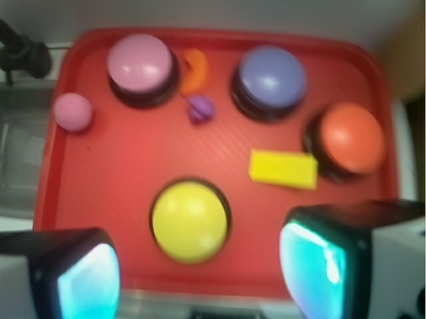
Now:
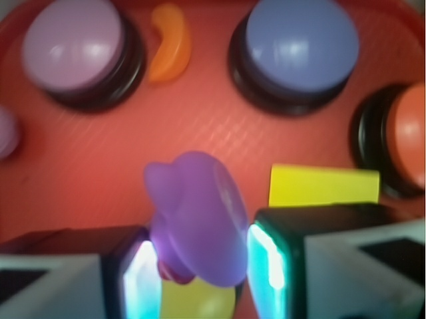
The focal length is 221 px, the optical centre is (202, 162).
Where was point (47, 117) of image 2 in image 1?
[109, 108]
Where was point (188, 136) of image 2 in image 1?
[201, 129]
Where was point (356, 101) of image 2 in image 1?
[309, 117]
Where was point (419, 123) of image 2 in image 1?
[342, 129]
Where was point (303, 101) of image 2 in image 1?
[273, 113]
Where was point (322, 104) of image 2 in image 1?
[286, 116]
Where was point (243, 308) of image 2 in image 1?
[228, 244]
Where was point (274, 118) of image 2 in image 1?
[256, 123]
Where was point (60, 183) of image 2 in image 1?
[113, 152]
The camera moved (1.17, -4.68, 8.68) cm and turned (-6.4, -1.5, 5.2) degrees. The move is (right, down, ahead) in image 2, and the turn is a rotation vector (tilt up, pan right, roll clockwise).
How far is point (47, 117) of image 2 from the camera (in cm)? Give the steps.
In image 1: (109, 108)
Lens distortion: too large to triangulate
Depth ≈ 16.7 cm
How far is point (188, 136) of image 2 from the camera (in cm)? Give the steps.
In image 1: (201, 129)
Lens distortion: small
With the camera's turn undone = (201, 129) rotated by (6.4, 1.5, -5.2) degrees = (203, 103)
Disparity in y = 103 − 136 = -33 px
Pixels from centre = 103 − 162 = -59 px
Depth = (focal length × move down − pixels from centre × move ahead) ÷ disparity = (221 × (-4.68) − (-59) × 8.68) ÷ (-33) = (-1034.28 − (-512.12)) ÷ (-33) = -522.16 ÷ (-33) = 15.8 cm
